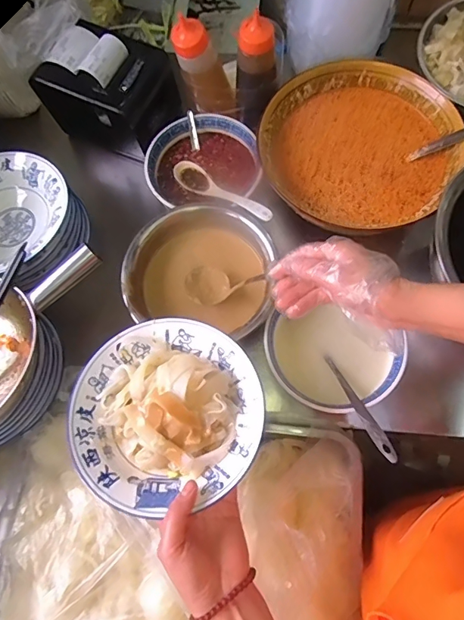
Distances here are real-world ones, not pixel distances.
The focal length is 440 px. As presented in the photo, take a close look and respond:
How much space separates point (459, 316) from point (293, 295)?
17.1 cm

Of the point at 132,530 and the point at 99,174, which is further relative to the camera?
the point at 99,174

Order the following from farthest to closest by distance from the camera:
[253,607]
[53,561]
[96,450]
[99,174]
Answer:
[99,174] > [53,561] > [96,450] > [253,607]

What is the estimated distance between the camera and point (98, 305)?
0.832 metres

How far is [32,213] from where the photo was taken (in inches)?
25.09

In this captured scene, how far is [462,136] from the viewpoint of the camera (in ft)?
2.000

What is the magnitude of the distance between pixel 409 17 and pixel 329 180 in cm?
180.7

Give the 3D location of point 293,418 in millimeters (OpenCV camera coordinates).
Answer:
(81, 143, 589)

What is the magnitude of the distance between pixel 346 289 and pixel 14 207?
50.2 cm

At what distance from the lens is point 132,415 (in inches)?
18.16

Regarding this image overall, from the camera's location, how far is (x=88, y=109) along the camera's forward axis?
0.690 meters

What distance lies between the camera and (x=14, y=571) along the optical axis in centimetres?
53.0

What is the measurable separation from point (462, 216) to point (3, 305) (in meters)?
0.668

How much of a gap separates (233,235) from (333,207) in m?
0.150

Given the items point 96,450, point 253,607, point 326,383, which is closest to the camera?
point 253,607

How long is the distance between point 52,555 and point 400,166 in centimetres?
67.8

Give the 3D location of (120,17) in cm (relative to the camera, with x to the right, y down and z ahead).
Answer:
(-25.9, -68.0, 101.4)

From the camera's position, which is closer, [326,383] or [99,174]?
[326,383]

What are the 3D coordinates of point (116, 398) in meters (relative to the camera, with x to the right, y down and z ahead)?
(-0.124, 0.094, 0.481)

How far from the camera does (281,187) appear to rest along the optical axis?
2.060 ft

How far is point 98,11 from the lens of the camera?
98.8 centimetres

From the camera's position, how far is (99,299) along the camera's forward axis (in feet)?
2.736
